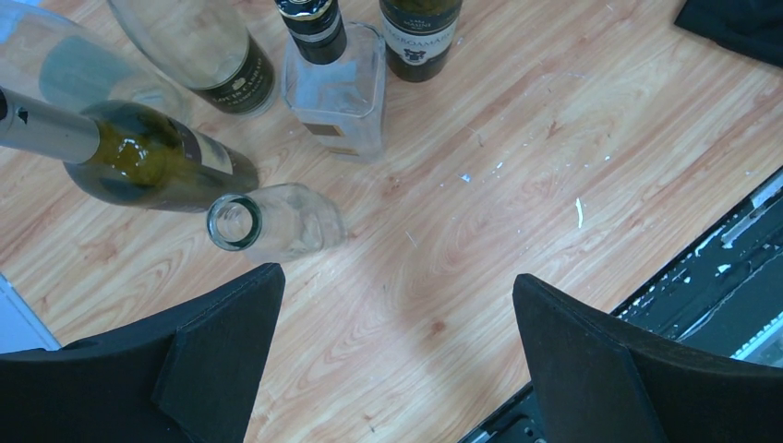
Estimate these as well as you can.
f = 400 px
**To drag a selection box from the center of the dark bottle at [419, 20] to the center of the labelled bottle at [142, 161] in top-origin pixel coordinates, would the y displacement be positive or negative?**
Positive

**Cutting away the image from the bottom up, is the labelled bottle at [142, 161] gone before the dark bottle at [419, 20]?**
Yes

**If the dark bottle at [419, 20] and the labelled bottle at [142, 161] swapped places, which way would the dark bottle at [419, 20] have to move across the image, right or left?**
Left

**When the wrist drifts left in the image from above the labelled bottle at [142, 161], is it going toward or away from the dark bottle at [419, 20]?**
Away from

